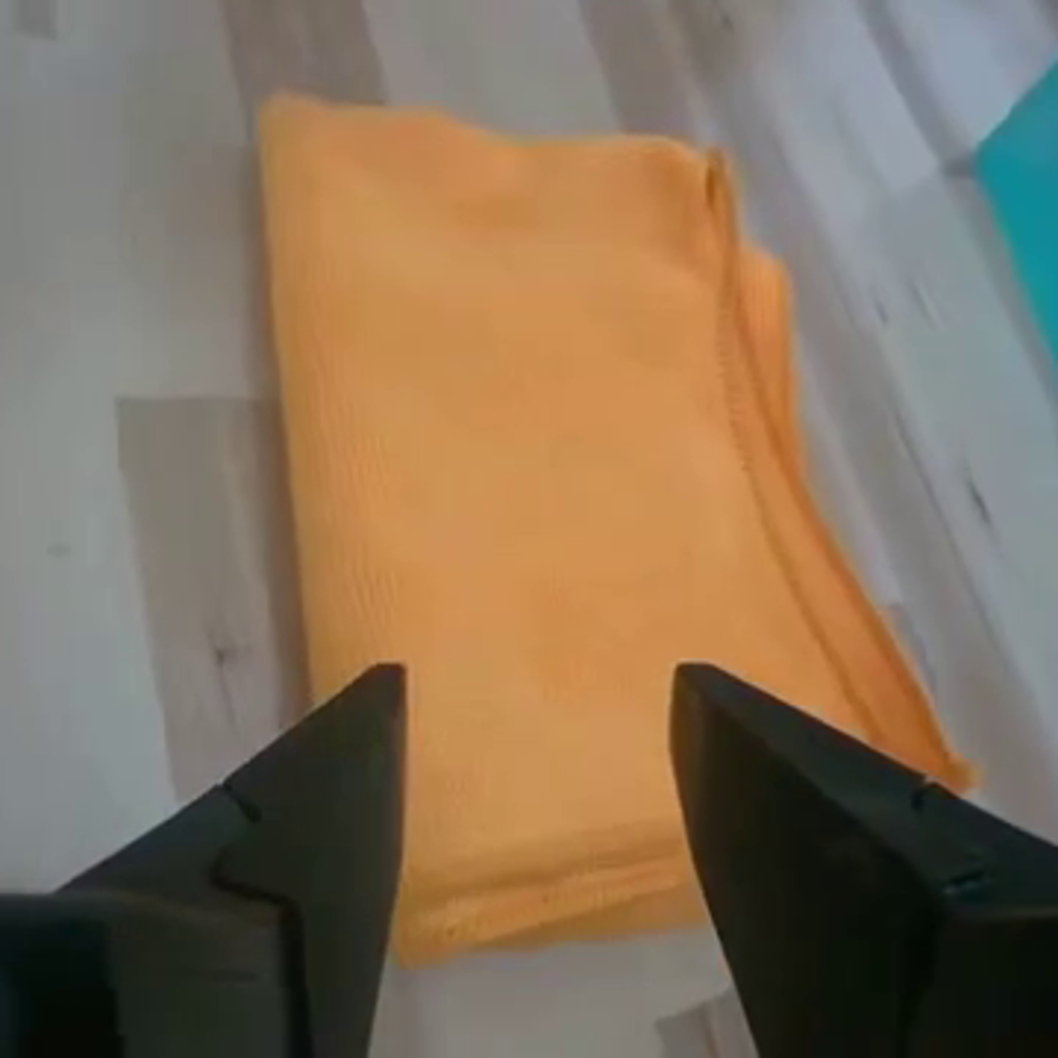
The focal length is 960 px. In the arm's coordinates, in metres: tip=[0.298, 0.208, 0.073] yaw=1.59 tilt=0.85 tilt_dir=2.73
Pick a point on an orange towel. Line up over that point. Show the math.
Orange towel: at (559, 530)
Where the gripper would land: (303, 791)
Offset right in the image ≈ 0.061 m
Offset up in the image ≈ 0.066 m
Image right, in the arm's axes = (cos(yaw), sin(yaw)) = (cos(1.59), sin(1.59)) = (-0.019, 1.000)
Image up, in the arm's axes = (-sin(yaw), cos(yaw)) = (-1.000, -0.019)
Move = offset right × image right + offset up × image up = 0.061 × (-0.019, 1.000) + 0.066 × (-1.000, -0.019) = (-0.067, 0.060) m
New position = tip + move = (0.298, 0.208) + (-0.067, 0.060) = (0.231, 0.268) m
Distance to move = √((-0.067)² + 0.060²) = 0.090 m
Already lined up (within 0.02 m)? 0.090 ≥ 0.02, so no
